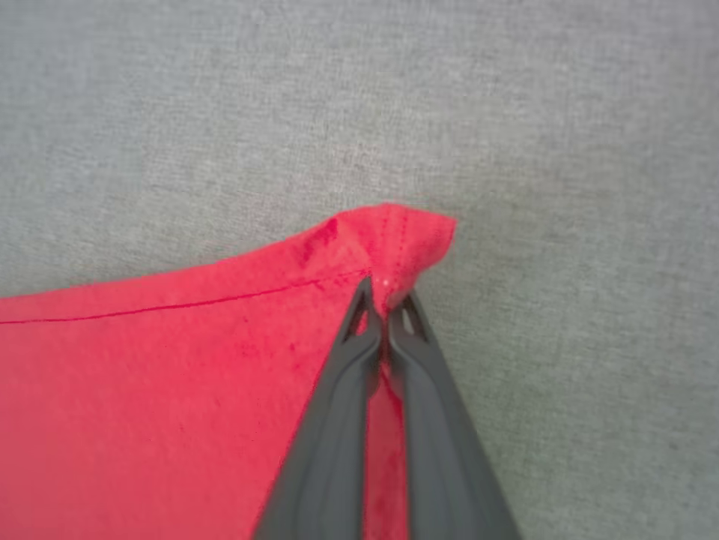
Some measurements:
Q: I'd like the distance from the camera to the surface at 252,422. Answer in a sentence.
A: The estimated depth of the surface at 252,422 from the camera is 15.1 centimeters.
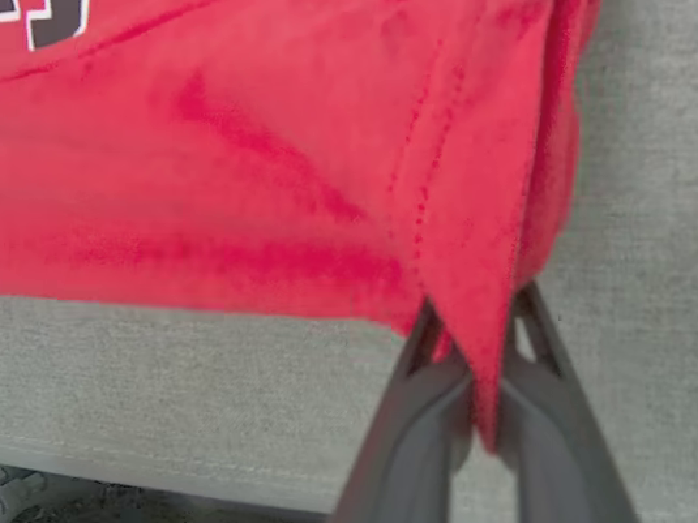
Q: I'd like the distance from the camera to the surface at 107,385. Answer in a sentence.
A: The estimated depth of the surface at 107,385 from the camera is 23.9 centimeters.
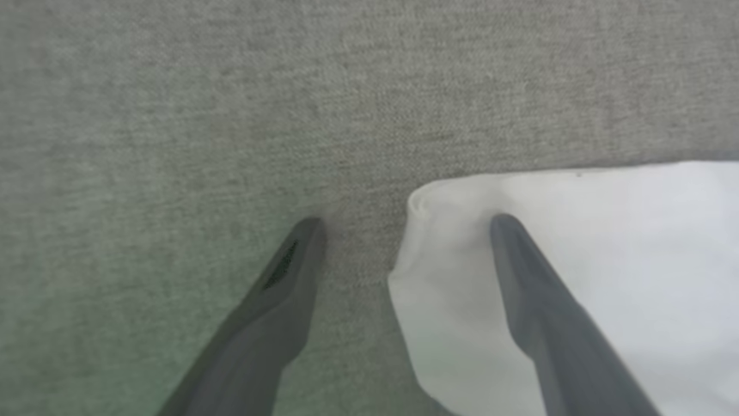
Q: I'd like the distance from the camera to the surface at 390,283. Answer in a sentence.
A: The estimated depth of the surface at 390,283 from the camera is 10.7 centimeters.
